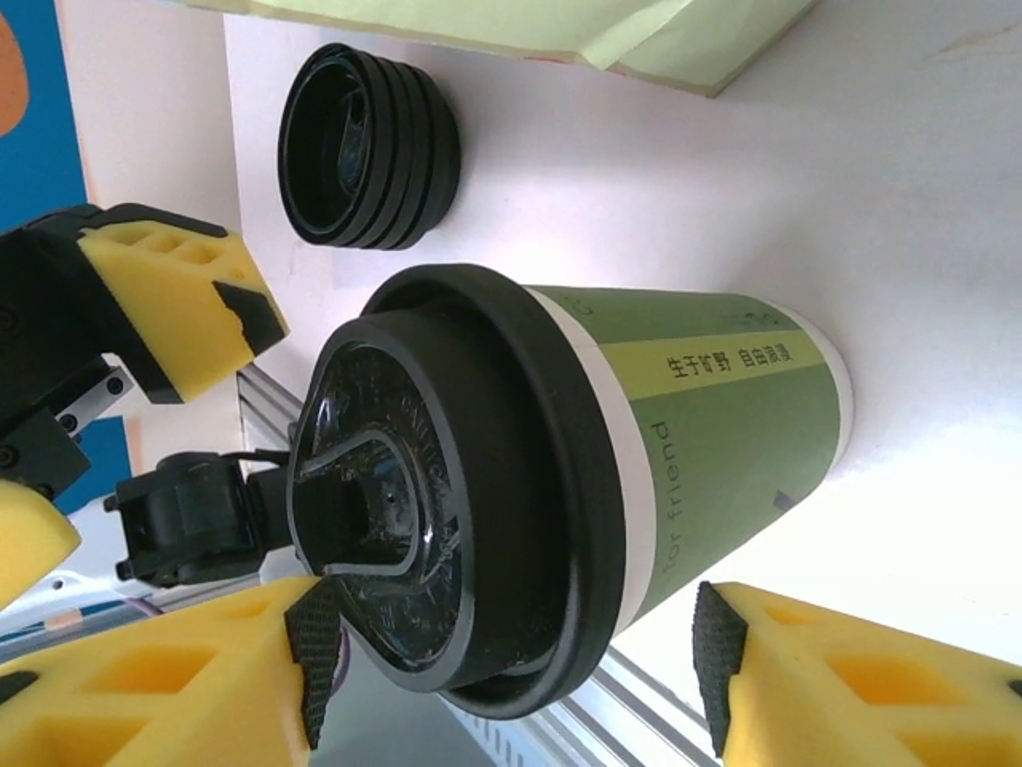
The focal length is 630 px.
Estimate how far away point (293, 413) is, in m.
0.593
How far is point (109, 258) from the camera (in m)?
0.173
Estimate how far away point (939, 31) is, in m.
0.140
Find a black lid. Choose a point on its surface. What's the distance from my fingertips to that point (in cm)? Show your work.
Where the fingertips would meet: pixel (516, 608), depth ≈ 9.4 cm
Black lid: pixel (455, 494), depth ≈ 9.5 cm
Forward = object depth - fingertip depth = 9.5 - 9.4 = 0.1 cm
Right of the fingertips ≈ -0.9 cm
Down from the fingertips ≈ -1.7 cm
Total distance = √(forward² + right² + down²) = √(0.1² + (-0.9)² + (-1.7)²) = 1.9 cm
